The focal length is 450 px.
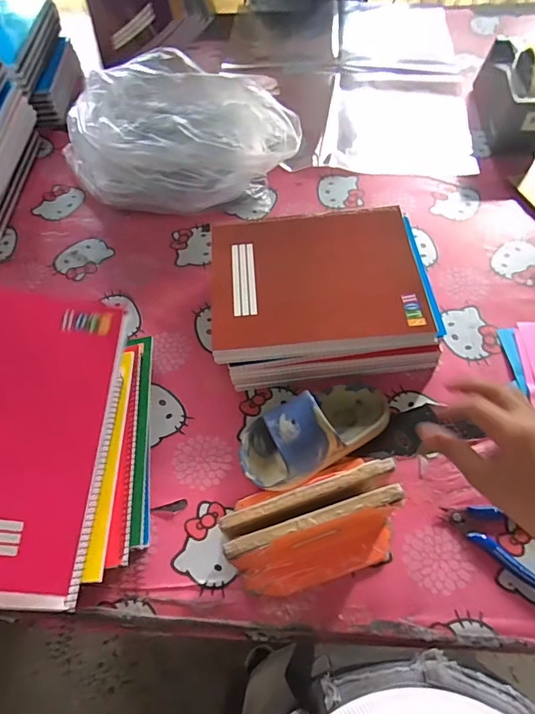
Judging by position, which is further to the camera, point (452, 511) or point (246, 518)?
point (452, 511)

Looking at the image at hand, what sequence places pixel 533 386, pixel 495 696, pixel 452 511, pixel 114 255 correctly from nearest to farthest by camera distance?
pixel 495 696 → pixel 452 511 → pixel 533 386 → pixel 114 255

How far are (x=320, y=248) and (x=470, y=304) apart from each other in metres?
0.221

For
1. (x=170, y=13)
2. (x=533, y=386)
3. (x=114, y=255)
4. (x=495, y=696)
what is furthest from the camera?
(x=170, y=13)

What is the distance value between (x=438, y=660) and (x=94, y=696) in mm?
1075

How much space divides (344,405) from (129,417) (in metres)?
0.249

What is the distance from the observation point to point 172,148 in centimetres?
63.7

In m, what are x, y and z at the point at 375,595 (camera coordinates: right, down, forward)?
(0.106, 0.234, 0.444)

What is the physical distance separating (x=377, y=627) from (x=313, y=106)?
2.878 ft

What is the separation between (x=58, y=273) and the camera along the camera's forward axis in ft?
2.201

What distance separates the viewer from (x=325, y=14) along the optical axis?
110.8cm

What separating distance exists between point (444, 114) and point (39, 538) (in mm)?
958

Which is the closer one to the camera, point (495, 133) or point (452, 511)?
point (452, 511)

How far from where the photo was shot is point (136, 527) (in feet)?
1.515

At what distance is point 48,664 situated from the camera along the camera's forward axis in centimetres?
112.3

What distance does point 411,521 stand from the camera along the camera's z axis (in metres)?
0.469

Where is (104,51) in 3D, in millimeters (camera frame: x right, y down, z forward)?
(-319, -598, 886)

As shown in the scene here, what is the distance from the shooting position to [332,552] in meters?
0.451

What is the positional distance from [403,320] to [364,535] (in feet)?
0.767

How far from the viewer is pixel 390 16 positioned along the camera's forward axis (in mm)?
1580

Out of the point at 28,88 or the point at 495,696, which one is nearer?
the point at 495,696

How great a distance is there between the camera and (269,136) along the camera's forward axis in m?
0.651

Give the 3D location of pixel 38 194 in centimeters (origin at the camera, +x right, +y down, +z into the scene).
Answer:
(-39.2, -27.8, 77.3)
